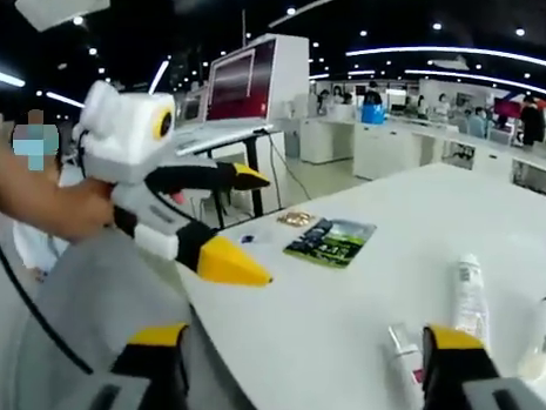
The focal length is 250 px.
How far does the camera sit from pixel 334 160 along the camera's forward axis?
4118 millimetres

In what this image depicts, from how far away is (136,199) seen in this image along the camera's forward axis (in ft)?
0.466

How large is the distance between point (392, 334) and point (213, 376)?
0.192 meters

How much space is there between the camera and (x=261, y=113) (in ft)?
1.932

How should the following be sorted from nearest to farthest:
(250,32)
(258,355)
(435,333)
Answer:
(435,333)
(258,355)
(250,32)

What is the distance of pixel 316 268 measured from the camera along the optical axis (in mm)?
358

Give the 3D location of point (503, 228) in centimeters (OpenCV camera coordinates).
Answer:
(53.1, 4.5, 38.5)

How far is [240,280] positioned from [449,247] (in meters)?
0.406

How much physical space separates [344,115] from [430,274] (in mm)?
3562

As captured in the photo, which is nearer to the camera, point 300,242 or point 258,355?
point 258,355

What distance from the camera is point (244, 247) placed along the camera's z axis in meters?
0.434

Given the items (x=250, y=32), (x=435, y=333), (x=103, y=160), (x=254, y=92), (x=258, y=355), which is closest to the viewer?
(x=435, y=333)

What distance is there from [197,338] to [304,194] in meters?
2.567

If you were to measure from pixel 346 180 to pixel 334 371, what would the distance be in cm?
312.9

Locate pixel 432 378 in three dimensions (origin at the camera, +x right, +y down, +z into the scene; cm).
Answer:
(5.8, 6.5, 6.0)

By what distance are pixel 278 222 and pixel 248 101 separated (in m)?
0.345

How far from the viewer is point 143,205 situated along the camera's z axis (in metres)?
0.141

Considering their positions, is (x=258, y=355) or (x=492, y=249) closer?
(x=258, y=355)

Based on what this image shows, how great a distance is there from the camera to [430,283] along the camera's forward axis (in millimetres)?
287

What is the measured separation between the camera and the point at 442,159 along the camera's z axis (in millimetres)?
2915

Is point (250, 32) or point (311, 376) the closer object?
point (311, 376)

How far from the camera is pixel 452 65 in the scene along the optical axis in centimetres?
380.4

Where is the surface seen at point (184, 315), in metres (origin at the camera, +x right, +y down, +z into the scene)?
(-0.119, 0.141, 0.286)
